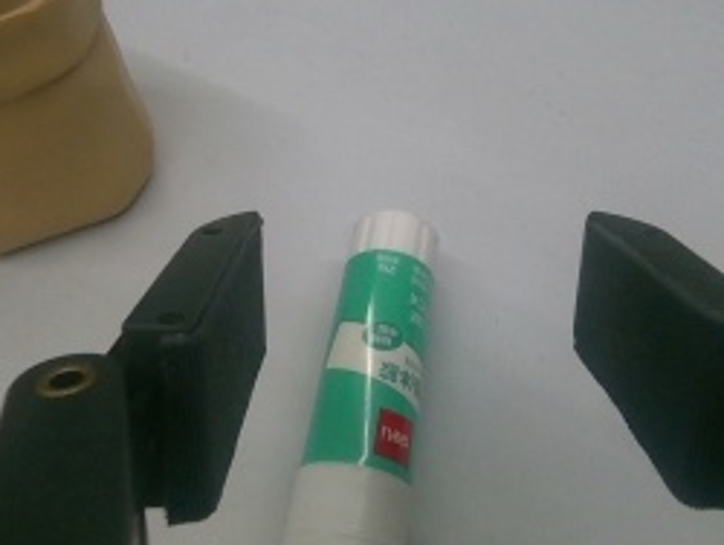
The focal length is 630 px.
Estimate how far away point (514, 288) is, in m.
0.187
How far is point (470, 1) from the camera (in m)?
0.285
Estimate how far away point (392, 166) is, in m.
0.219
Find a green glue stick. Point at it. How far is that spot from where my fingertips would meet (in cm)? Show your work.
Where the fingertips would meet: pixel (404, 254), depth: about 11.2 cm
Green glue stick: pixel (346, 529), depth: about 12.5 cm
Forward = object depth - fingertip depth = 12.5 - 11.2 = 1.3 cm
Right of the fingertips: about -1.0 cm
Down from the fingertips: about 5.5 cm
Straight-line distance = sqrt(forward^2 + right^2 + down^2) = sqrt(1.3^2 + (-1.0)^2 + 5.5^2) = 5.7 cm
